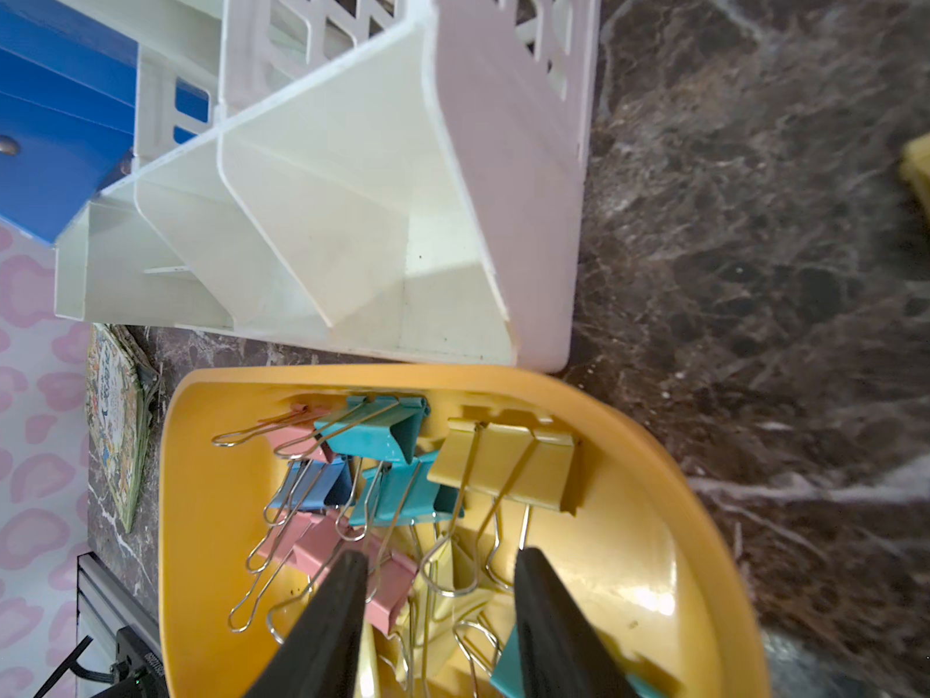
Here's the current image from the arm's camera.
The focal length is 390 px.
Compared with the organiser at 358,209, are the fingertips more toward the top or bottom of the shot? Bottom
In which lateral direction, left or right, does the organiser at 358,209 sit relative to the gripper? Left
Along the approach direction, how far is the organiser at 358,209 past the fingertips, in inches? Approx. 4.2 in
